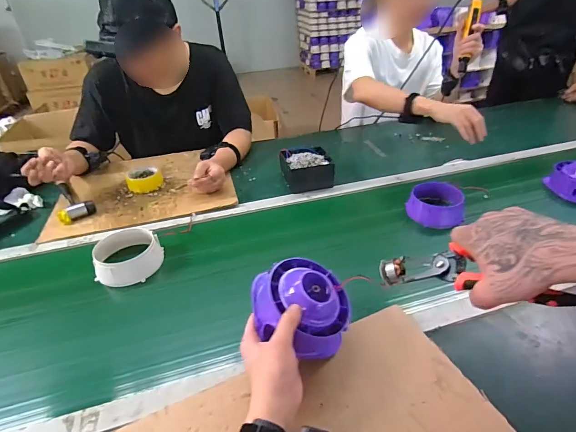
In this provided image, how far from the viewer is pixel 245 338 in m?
0.459

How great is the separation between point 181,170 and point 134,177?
132 millimetres

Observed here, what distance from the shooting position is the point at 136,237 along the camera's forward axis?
720mm

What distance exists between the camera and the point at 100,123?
3.633ft

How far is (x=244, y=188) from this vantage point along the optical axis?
94.2 cm

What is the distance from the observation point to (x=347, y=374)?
477 mm

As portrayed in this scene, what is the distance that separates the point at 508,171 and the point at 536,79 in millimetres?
788

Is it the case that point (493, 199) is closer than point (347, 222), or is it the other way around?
point (347, 222)

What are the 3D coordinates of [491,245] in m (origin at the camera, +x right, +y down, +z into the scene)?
(0.198, 0.028, 0.335)

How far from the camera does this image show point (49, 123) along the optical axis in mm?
1780

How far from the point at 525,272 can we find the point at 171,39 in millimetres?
986

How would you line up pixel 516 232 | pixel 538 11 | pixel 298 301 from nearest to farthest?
pixel 516 232 < pixel 298 301 < pixel 538 11

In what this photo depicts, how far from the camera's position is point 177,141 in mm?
1162

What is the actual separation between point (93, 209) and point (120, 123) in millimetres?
383

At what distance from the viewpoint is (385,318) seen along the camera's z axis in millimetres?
525

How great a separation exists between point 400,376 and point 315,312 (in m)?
0.145

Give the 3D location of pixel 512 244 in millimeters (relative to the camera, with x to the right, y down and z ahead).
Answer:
(209, 26, 319)

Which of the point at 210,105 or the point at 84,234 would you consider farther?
the point at 210,105

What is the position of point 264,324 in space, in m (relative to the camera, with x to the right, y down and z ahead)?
(-0.030, 0.143, 0.464)

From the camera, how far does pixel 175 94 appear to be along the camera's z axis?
3.604 feet

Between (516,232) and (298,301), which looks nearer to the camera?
(516,232)

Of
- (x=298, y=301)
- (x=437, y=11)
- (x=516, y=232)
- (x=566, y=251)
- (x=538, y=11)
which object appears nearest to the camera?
(x=566, y=251)

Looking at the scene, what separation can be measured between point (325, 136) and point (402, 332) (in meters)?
0.885
